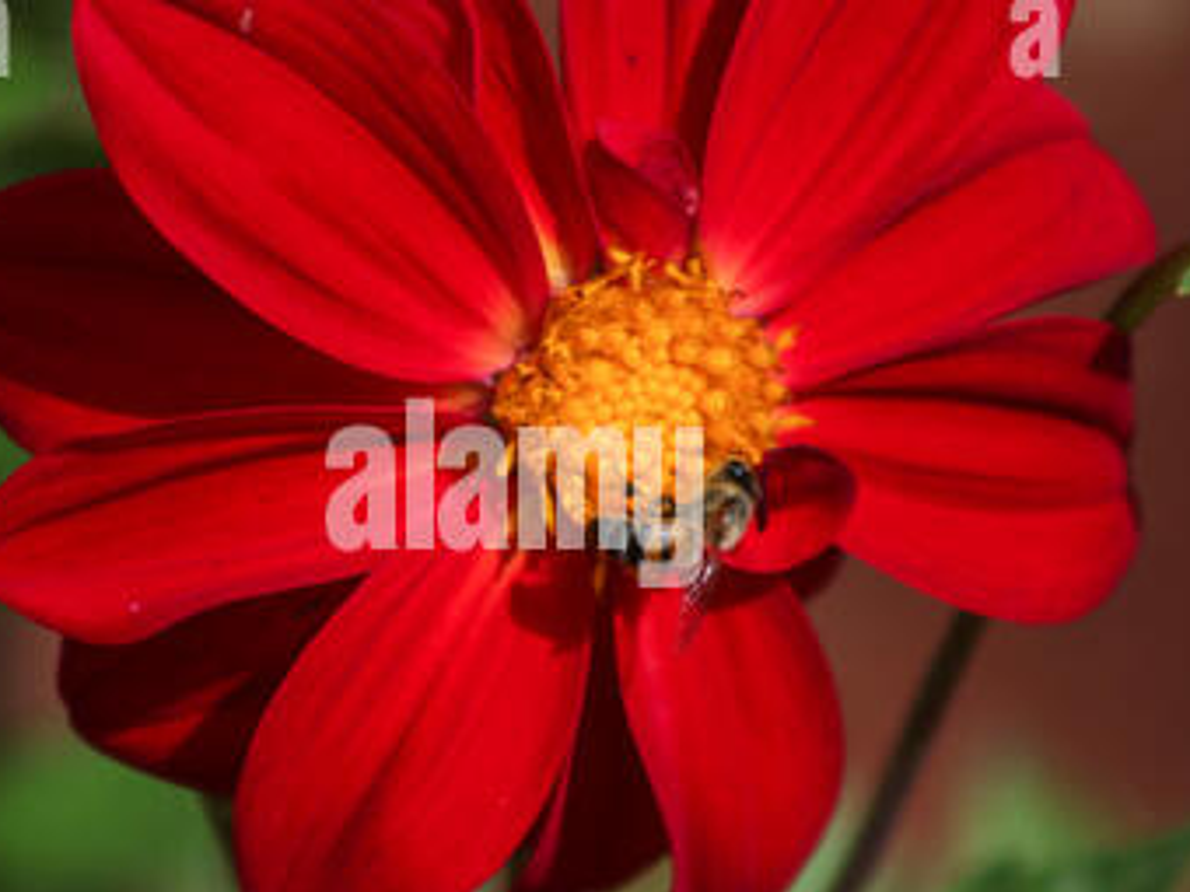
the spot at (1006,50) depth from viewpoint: 23.6 centimeters
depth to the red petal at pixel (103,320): 24.0 centimeters
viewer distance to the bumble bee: 23.7 centimeters
